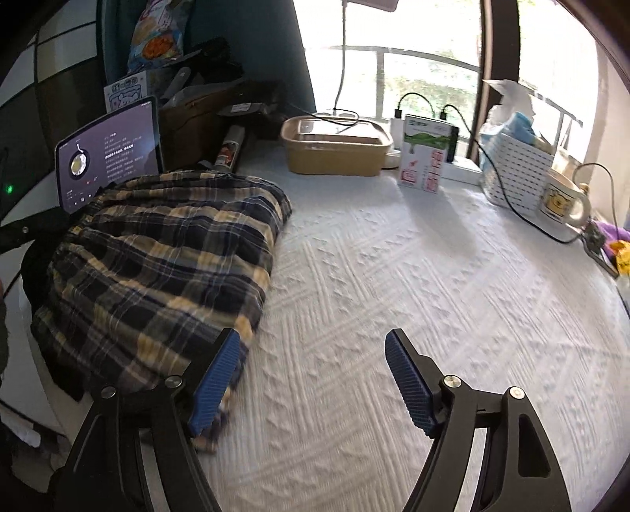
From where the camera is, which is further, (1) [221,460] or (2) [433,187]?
(2) [433,187]

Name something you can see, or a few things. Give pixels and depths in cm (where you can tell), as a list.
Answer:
- white textured bedspread (393, 315): 17.3 cm
- lit screen (108, 162)
- navy-and-yellow plaid cotton pants (165, 255): 16.4 cm

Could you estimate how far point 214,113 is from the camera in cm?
33.3

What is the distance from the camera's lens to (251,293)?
152mm

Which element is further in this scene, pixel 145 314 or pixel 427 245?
pixel 427 245

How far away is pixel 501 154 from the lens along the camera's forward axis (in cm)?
23.9

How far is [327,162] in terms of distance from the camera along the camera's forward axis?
32.0 centimetres

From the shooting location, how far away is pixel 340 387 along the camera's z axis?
0.138m

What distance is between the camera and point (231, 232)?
0.570 ft

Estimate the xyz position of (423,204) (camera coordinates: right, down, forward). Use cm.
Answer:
(14.4, -8.4, 28.1)

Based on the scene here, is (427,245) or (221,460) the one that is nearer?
(221,460)

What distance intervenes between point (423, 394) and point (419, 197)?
0.284 meters

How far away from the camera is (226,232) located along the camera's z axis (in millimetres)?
174

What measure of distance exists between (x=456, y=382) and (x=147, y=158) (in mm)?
461

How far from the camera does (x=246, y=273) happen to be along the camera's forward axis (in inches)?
6.20

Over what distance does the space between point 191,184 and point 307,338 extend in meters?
0.183

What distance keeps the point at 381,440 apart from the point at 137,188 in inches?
12.19

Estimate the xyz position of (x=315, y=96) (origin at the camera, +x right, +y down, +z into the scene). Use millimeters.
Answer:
(5, -322, 364)
